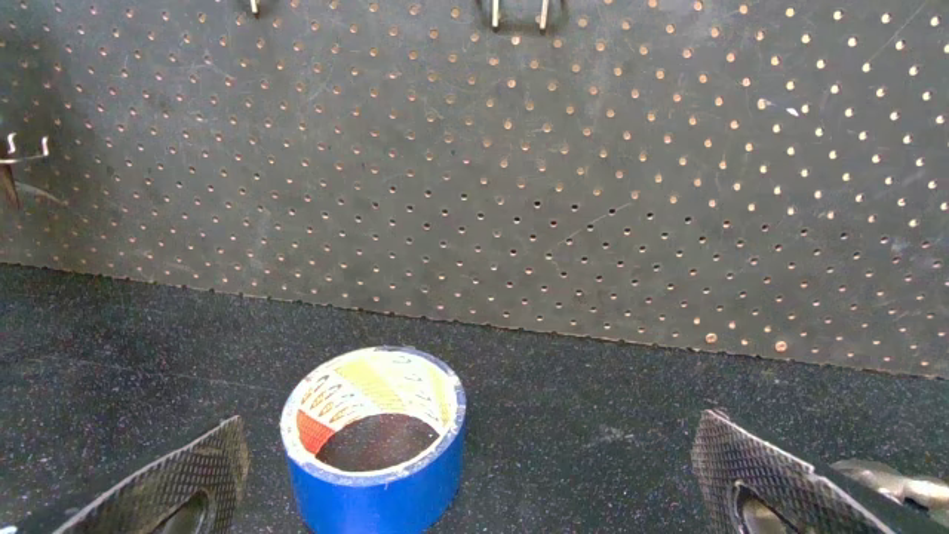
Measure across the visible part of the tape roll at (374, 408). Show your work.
True size ≈ 8.4 cm
Edges: (282, 440), (461, 440)
Apparent size = 461 - 282 = 179 px
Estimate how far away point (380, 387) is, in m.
0.291
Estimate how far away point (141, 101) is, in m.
0.347
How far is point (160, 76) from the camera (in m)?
0.337
